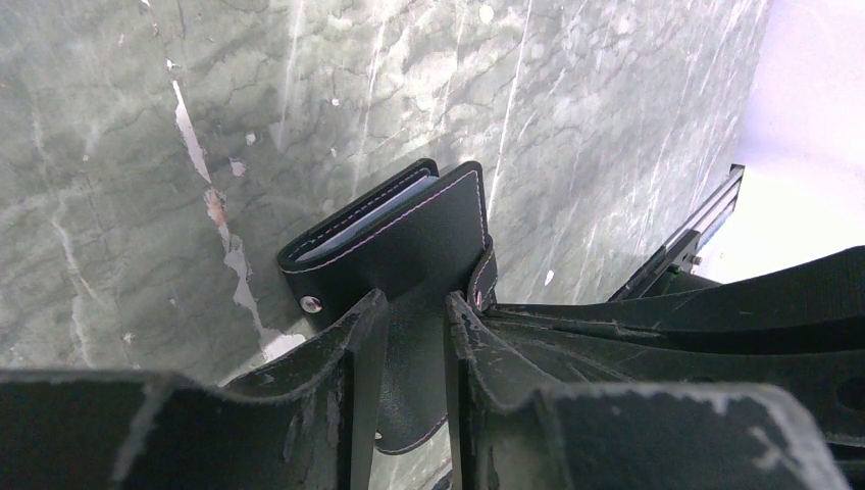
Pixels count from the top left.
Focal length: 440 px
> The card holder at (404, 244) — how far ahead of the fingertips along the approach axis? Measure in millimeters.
14 millimetres
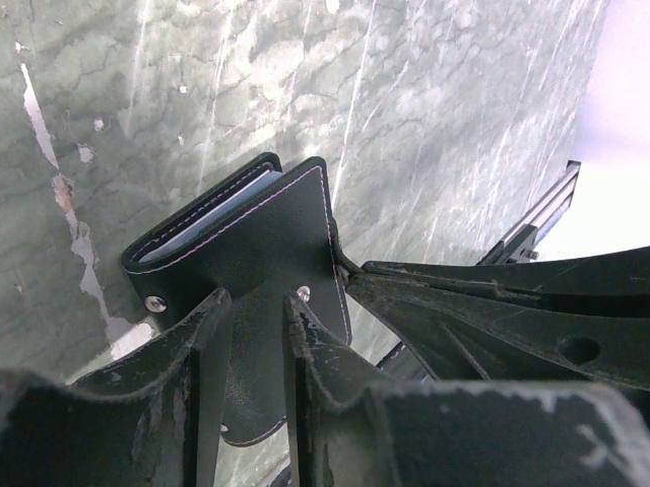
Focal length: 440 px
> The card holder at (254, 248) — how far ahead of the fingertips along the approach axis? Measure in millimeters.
15 millimetres
